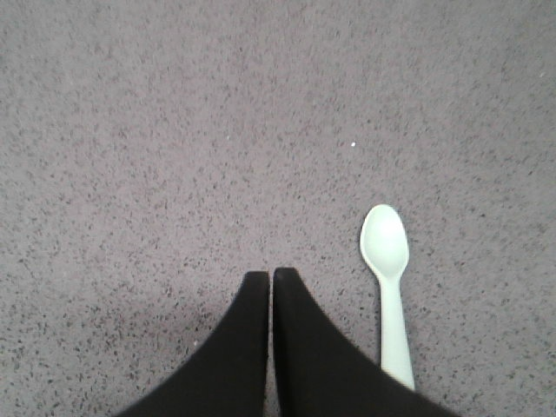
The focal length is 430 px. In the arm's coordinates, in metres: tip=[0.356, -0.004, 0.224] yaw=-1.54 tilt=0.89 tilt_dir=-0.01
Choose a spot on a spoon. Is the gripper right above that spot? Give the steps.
Spoon: pixel (385, 251)
Where the gripper would land: (247, 369)
Offset right in the picture ≈ 0.092 m
Offset up in the picture ≈ 0.074 m
Picture right, in the arm's axes = (cos(yaw), sin(yaw)) = (cos(-1.54), sin(-1.54)) = (0.031, -1.000)
Picture up, in the arm's axes = (-sin(yaw), cos(yaw)) = (1.000, 0.031)
Move = offset right * picture right + offset up * picture up = 0.092 * (0.031, -1.000) + 0.074 * (1.000, 0.031) = (0.077, -0.090) m
New position = tip + move = (0.356, -0.004) + (0.077, -0.090) = (0.433, -0.094) m
Distance to move = sqrt(0.077^2 + (-0.090)^2) = 0.118 m
Lined up (within 0.02 m)? 0.118 >= 0.02, so no
